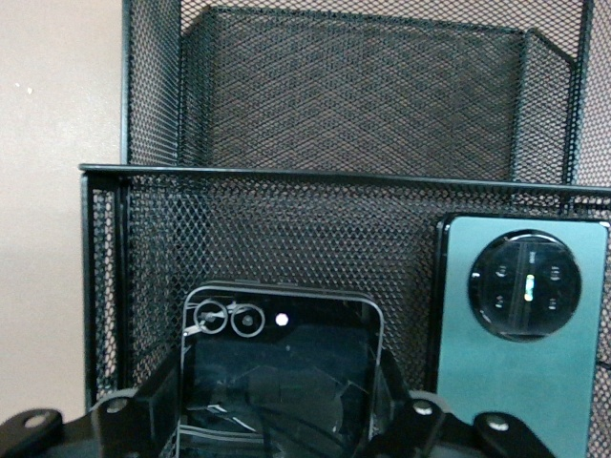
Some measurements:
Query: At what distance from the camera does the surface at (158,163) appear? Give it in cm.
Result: The surface at (158,163) is at a depth of 19.1 cm.
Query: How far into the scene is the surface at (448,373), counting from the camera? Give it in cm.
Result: Seen from the camera, the surface at (448,373) lies at a depth of 15.4 cm.
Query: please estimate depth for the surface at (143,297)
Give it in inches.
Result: The camera sees the surface at (143,297) at a depth of 6.9 in.
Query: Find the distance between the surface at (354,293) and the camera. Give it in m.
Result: The estimated depth of the surface at (354,293) from the camera is 0.141 m.
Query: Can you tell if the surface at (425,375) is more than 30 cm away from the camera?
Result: nope
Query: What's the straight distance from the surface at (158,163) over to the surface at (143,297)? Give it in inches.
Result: The direct distance between the surface at (158,163) and the surface at (143,297) works out to 2.7 in.
